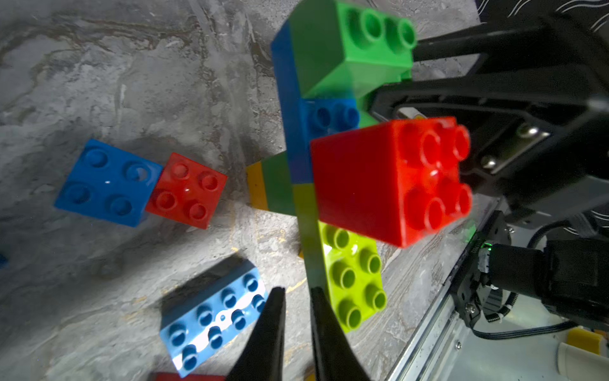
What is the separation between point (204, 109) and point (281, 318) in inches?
5.61

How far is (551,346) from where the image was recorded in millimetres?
482

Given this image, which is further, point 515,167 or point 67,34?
point 67,34

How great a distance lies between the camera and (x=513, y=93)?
85 millimetres

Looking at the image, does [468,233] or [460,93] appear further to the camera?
[468,233]

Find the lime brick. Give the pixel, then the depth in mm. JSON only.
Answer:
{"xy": [354, 280], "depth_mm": 101}

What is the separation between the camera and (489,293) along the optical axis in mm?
352

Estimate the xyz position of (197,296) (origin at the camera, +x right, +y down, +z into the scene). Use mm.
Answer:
(-70, 74, 145)

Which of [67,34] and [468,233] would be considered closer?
[67,34]

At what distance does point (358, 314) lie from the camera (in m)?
0.099

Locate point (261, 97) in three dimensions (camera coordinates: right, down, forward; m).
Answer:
(-0.032, -0.066, 0.183)

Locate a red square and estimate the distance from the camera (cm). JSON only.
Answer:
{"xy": [185, 192], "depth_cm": 11.6}

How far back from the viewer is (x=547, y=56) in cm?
10.3

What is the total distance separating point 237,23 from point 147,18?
6.4 cm

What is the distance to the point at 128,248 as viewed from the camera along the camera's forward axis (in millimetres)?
133

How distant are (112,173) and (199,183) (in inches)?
1.50

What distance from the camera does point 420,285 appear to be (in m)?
0.274

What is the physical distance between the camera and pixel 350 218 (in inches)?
3.18

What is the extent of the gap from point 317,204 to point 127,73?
14.8 cm
